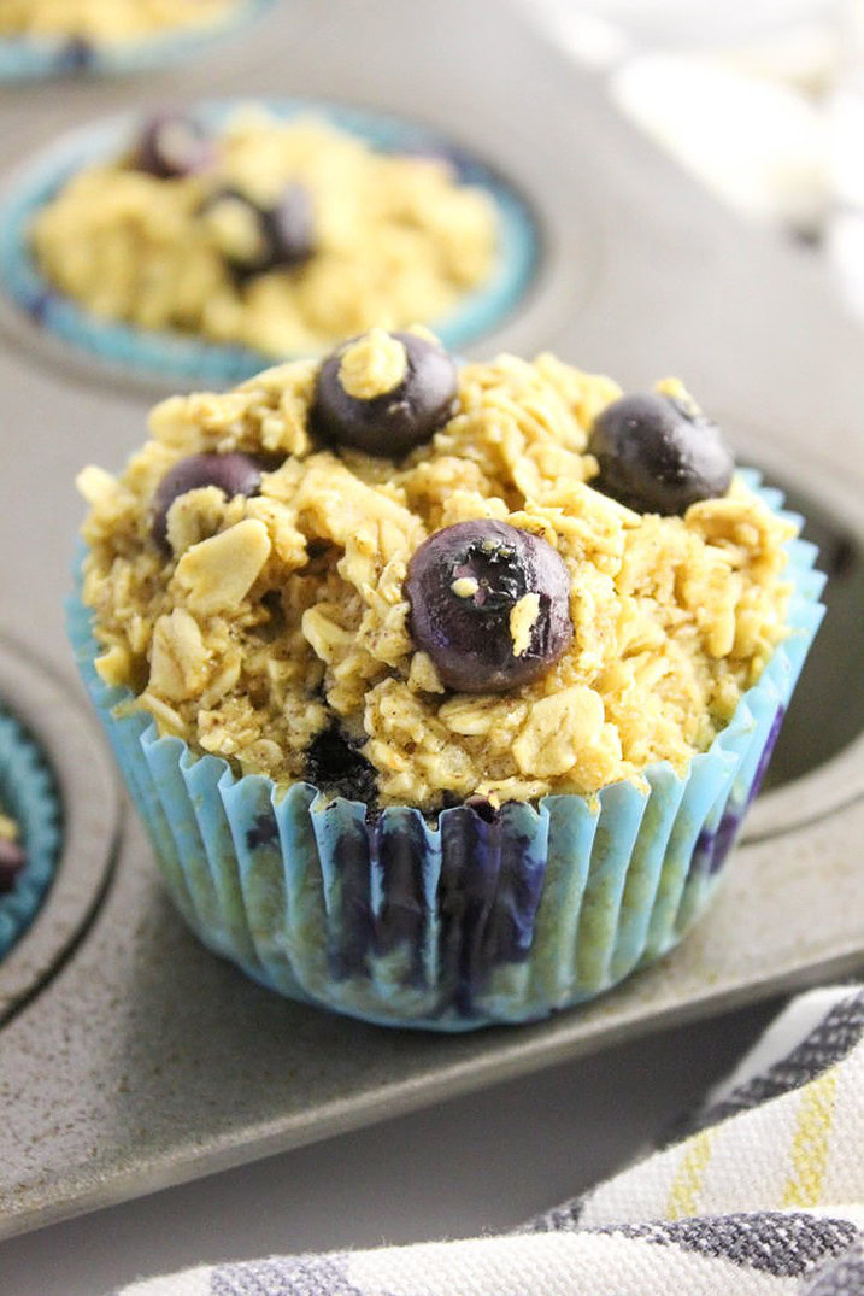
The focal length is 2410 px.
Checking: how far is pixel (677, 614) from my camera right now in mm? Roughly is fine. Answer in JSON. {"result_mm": 226}
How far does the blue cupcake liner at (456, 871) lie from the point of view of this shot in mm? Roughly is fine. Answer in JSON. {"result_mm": 222}
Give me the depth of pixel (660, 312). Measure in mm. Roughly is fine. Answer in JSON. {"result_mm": 349}
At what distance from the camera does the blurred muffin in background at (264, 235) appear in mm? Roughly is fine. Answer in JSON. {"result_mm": 331}
